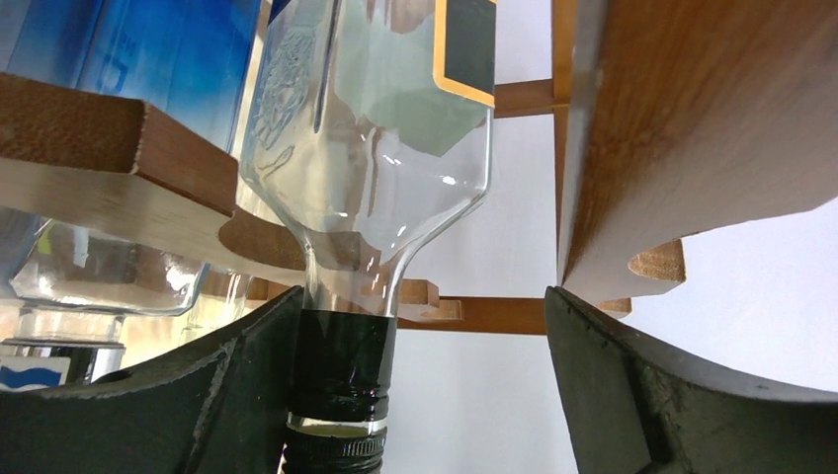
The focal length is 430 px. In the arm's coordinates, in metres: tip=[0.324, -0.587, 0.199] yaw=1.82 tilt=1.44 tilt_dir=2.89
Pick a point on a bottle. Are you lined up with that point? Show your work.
Bottle: at (368, 157)
Spot straight below the gripper: (426, 292)
Error right in the picture ≈ -0.050 m
Error up in the picture ≈ 0.031 m
Picture right, in the arm's axes = (cos(yaw), sin(yaw)) = (cos(1.82), sin(1.82)) = (-0.247, 0.969)
Picture up, in the arm's axes = (-sin(yaw), cos(yaw)) = (-0.969, -0.247)
Move = error right × picture right + error up × picture up = -0.050 × (-0.247, 0.969) + 0.031 × (-0.969, -0.247) = (-0.018, -0.056) m
Goal = tip + move = (0.324, -0.587) + (-0.018, -0.056) = (0.306, -0.643) m
Distance to move = √((-0.018)² + (-0.056)²) = 0.059 m
Lined up (within 0.02 m)? 0.059 ≥ 0.02, so no
